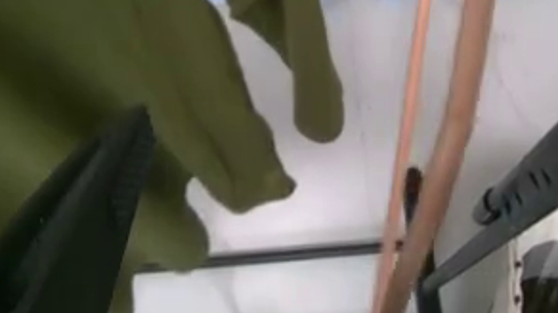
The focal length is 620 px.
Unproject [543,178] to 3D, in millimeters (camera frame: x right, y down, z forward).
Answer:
(189, 16, 424)

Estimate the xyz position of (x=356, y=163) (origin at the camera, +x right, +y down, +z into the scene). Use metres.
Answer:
(0.134, 0.010, 1.063)

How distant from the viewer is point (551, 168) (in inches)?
16.14

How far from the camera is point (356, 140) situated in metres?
1.076

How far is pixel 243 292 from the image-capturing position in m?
1.024

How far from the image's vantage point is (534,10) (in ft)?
3.696

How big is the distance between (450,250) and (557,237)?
0.304 m

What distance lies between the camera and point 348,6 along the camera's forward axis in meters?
1.173

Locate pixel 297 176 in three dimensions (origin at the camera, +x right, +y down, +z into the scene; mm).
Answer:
(32, 33, 1074)

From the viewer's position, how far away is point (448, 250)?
100.0 cm

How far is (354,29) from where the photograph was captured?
3.801ft

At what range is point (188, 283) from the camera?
1.029 meters

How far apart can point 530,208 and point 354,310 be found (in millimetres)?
562

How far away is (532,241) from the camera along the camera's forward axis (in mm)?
669
